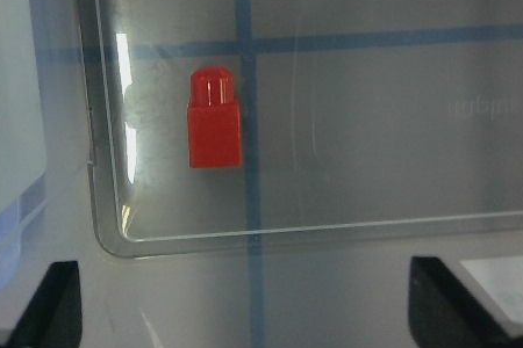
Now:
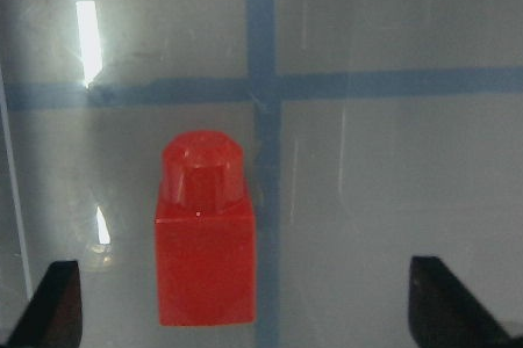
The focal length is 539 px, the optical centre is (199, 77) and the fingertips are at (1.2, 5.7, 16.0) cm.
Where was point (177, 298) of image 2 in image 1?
[199, 151]
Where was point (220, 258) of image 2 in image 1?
[221, 128]
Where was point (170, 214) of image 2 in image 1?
[195, 105]
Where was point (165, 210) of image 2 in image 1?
[192, 104]
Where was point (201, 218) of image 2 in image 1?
[211, 107]
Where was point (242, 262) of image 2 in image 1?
[233, 130]
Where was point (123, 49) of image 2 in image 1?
[169, 26]
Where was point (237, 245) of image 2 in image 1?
[230, 121]
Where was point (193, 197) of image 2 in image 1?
[207, 96]
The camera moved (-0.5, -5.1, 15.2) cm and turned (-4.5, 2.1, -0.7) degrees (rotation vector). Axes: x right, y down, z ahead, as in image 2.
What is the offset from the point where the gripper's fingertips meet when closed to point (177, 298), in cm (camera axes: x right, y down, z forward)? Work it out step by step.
Match in image 1: (199, 151)
Lens distortion: small
Corrected for the turn = (199, 151) rotated by (4.5, -2.1, 0.7) degrees = (179, 108)
Disparity in y = 108 - 298 = -190 px
Pixels from centre = 108 - 77 = 31 px
Depth = (focal length × move down - pixels from centre × move ahead) / disparity = (539 × (-5.1) - 31 × 15.2) / (-190) = (-2748.9 - 471.2) / (-190) = -3220.1 / (-190) = 16.9 cm
Right of the camera = (x - centre x) × depth / focal length = (177 - 199) × 16.9 / 539 = -0.7 cm
Down from the camera = (y - centre y) × depth / focal length = (298 - 77) × 16.9 / 539 = 6.9 cm
Offset = (right, down, depth) - fingertips = (-0.7, 6.9, 16.9) - (1.2, 5.7, 16.0) = (-1.9, 1.2, 0.9) cm
Is that point where the fingertips would close? maybe
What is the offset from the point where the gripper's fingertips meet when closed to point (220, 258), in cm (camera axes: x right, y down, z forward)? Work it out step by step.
Match in image 1: (221, 128)
Lens distortion: small
Corrected for the turn = (221, 128) rotated by (4.5, -2.1, 0.7) degrees = (201, 86)
Disparity in y = 86 - 258 = -172 px
Pixels from centre = 86 - 77 = 9 px
Depth = (focal length × move down - pixels from centre × move ahead) / disparity = (539 × (-5.1) - 9 × 15.2) / (-172) = (-2748.9 - 136.8) / (-172) = -2885.7 / (-172) = 16.8 cm
Right of the camera = (x - centre x) × depth / focal length = (220 - 199) × 16.8 / 539 = 0.7 cm
Down from the camera = (y - centre y) × depth / focal length = (258 - 77) × 16.8 / 539 = 5.6 cm
Offset = (right, down, depth) - fingertips = (0.7, 5.6, 16.8) - (1.2, 5.7, 16.0) = (-0.5, -0.1, 0.8) cm
Is that point where the fingertips would close? maybe
